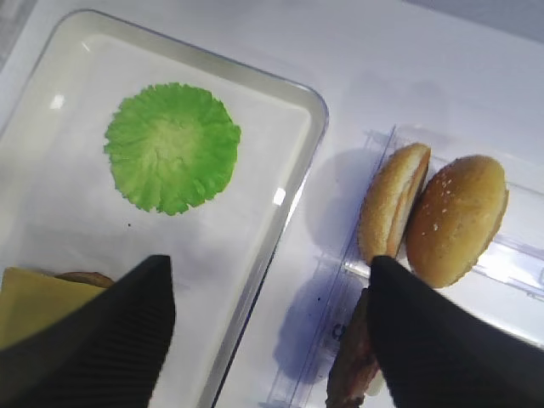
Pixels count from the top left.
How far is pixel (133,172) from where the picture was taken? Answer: 0.36 meters
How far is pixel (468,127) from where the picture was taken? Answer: 0.35 meters
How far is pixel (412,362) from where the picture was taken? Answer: 0.09 meters
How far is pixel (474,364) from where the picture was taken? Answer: 0.07 meters
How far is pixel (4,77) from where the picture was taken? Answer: 0.39 meters
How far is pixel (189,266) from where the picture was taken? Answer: 0.35 meters
